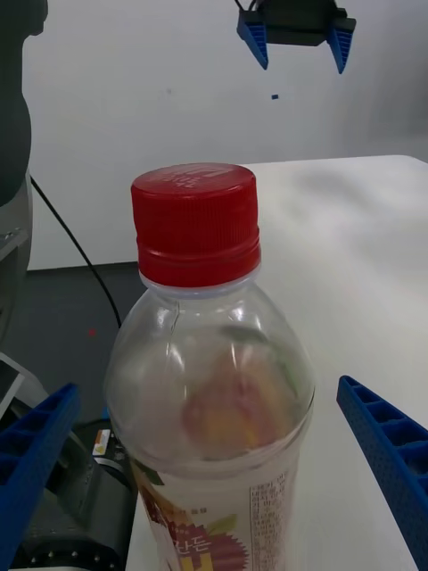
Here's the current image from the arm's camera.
camera-to-surface at (59, 180) distance ... 1.84 metres
camera-to-surface at (77, 78) distance ... 1.59 metres
camera-to-surface at (96, 259) distance ... 2.11 metres
camera-to-surface at (171, 377) distance ... 0.09 metres
camera-to-surface at (94, 332) distance ... 1.62 metres
camera-to-surface at (151, 385) distance ... 0.09 metres
the surface at (247, 518) camera distance ... 0.11 metres
the surface at (171, 377) → the surface at (59, 180) length ... 2.01 metres
